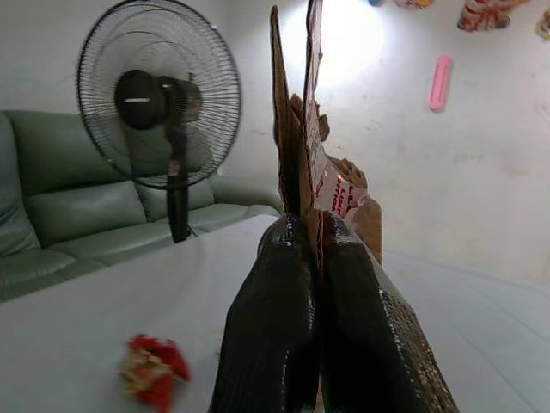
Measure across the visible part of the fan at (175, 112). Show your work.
Real size ≈ 40.3 cm
Endpoints: (98, 20), (219, 164)
Size in pixels = √((219 − 98)² + (164 − 20)²) = 188 px
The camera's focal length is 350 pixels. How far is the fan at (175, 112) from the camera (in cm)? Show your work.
Depth = focal length × real size / size in pixels = 350 × 40.3 / 188 = 75.0 cm
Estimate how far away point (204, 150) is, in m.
0.827
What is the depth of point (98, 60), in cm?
77.8
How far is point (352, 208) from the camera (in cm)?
17.1
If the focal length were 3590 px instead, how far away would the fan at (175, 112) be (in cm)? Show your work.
Depth = focal length × real size / size in pixels = 3590 × 40.3 / 188 = 769.6 cm
